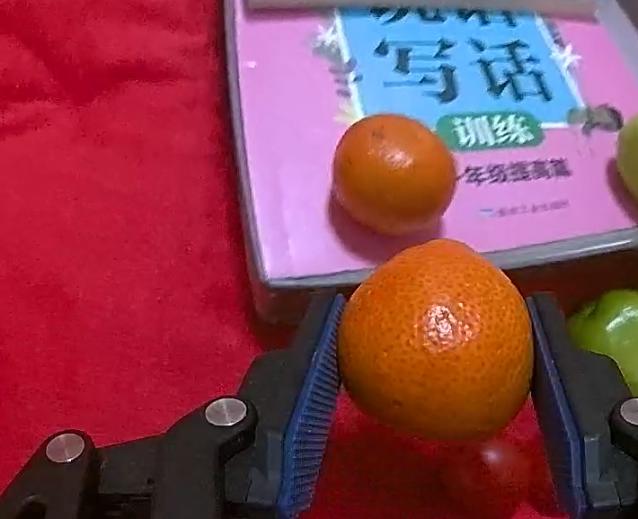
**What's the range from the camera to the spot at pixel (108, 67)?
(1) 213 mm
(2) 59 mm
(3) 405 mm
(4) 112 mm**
1

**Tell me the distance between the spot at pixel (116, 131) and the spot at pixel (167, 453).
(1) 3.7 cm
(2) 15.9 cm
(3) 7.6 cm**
2

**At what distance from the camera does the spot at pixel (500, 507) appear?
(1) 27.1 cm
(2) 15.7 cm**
2

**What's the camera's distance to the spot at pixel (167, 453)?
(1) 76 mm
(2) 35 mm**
1

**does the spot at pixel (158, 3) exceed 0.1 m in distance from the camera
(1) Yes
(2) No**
1

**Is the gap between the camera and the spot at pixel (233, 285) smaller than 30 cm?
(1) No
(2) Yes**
2

